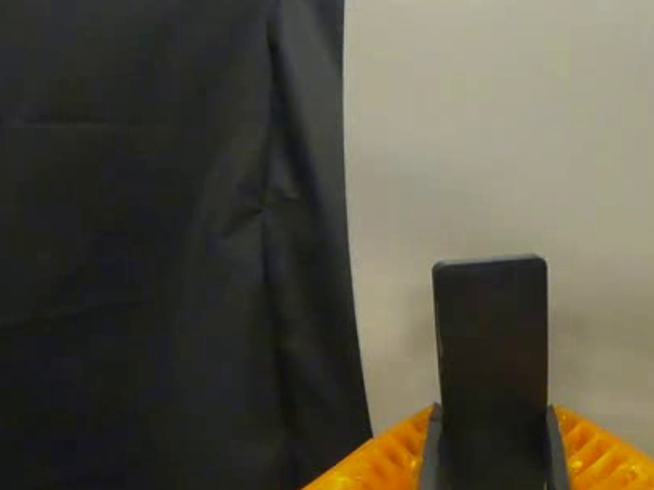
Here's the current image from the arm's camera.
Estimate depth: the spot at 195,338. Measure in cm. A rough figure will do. Roughly 107 centimetres
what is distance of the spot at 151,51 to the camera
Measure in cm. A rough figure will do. Roughly 100 centimetres
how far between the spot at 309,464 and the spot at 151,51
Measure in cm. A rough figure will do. Roughly 112 centimetres
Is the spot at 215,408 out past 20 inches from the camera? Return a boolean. True
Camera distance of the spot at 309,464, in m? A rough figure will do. Roughly 1.23 metres
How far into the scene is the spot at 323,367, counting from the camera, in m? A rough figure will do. Roughly 1.18 metres
